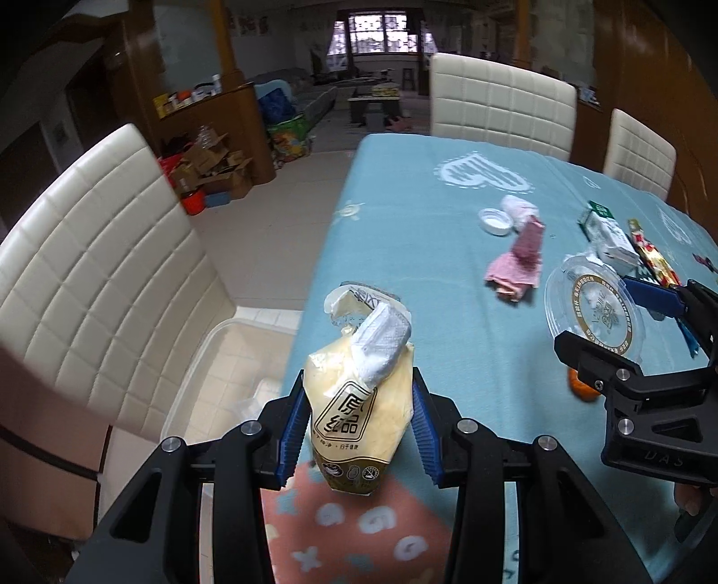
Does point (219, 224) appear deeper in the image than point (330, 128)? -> No.
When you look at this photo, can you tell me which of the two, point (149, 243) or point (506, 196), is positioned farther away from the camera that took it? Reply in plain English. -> Point (149, 243) is further.
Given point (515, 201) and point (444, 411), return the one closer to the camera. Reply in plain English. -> Pretty sure it's point (444, 411).
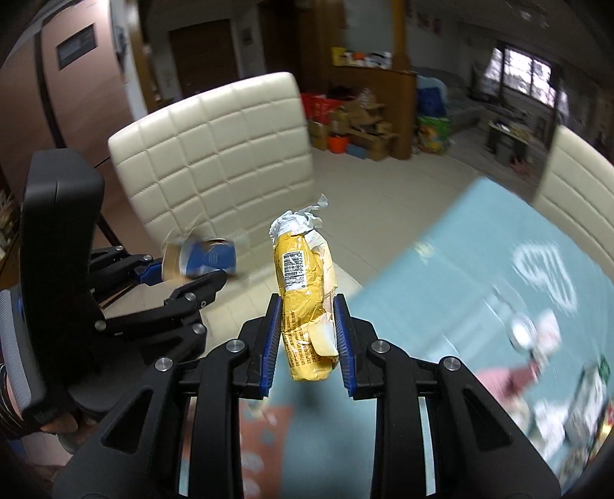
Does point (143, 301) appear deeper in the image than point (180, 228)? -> Yes.
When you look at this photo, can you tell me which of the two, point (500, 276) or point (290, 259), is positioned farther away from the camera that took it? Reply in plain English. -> Point (500, 276) is further.
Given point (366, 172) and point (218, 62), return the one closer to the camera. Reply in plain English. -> Pretty sure it's point (366, 172).
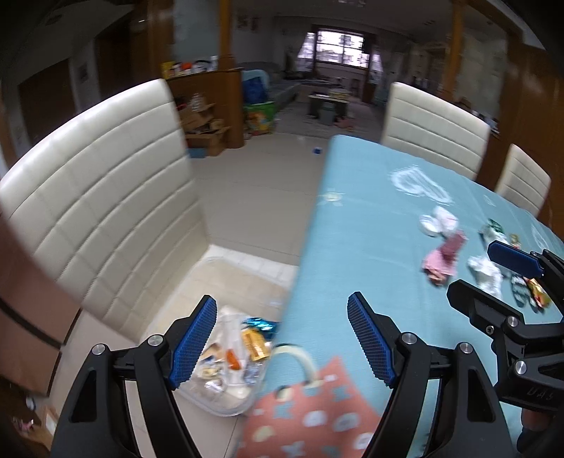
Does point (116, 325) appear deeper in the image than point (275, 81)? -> No.
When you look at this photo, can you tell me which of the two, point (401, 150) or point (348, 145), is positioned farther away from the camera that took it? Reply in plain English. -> Point (401, 150) is further.
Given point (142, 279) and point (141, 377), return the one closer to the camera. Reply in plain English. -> Pretty sure it's point (141, 377).
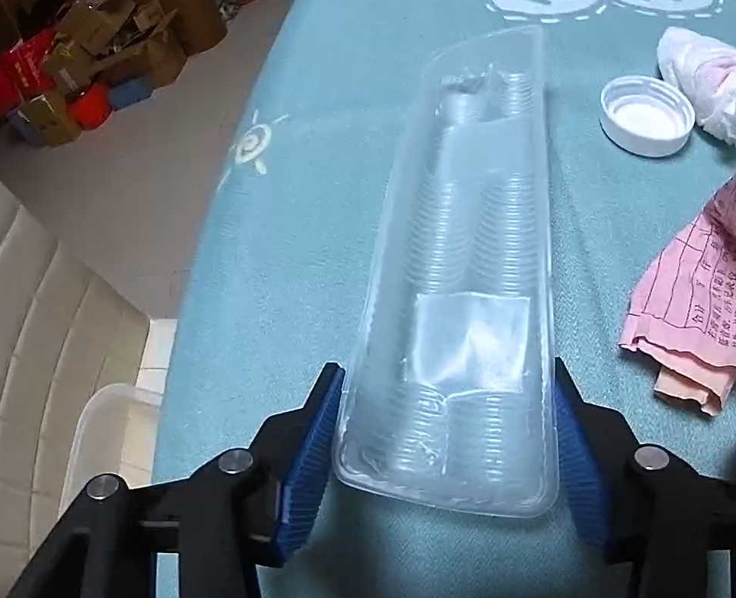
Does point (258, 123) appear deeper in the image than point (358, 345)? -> Yes.
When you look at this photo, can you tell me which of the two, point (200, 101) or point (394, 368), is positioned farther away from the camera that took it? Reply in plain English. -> Point (200, 101) is further.
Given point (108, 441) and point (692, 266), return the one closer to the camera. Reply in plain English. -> Pretty sure it's point (692, 266).
